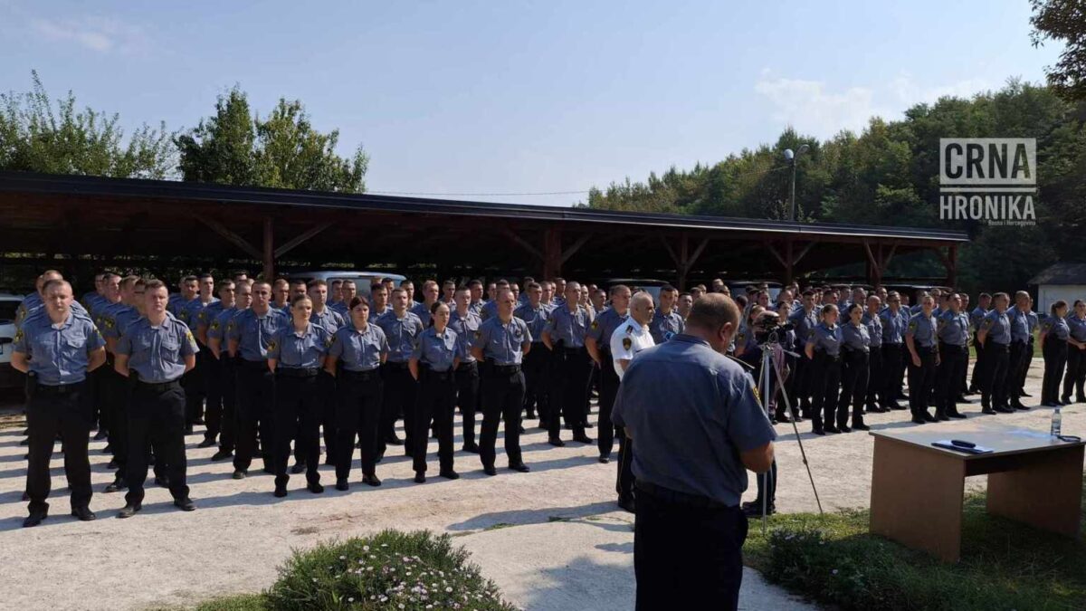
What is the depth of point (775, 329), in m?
6.28
